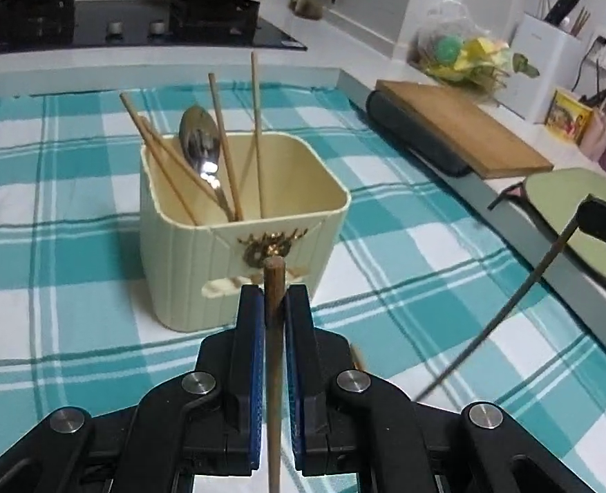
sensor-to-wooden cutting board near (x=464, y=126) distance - 68.8 cm.
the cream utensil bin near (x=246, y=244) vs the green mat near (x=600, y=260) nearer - The cream utensil bin.
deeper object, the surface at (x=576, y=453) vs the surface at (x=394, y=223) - The surface at (x=394, y=223).
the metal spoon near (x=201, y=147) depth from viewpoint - 36.1 cm.
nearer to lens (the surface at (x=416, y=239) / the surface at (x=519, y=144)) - The surface at (x=416, y=239).
